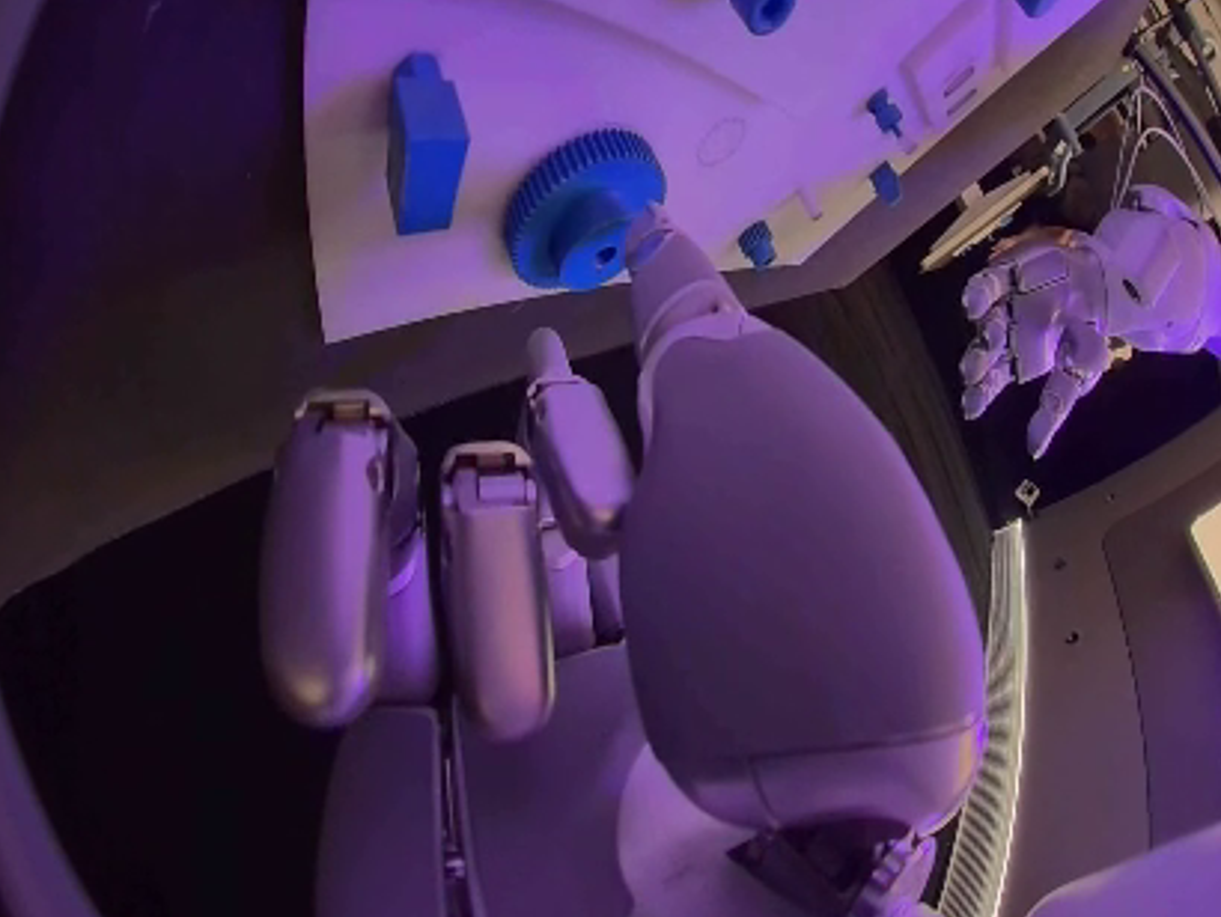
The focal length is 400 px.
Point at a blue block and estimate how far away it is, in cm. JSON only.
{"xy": [427, 141], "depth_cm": 5.9}
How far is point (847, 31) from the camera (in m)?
0.111
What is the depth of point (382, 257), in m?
0.104
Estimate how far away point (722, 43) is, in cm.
8.9
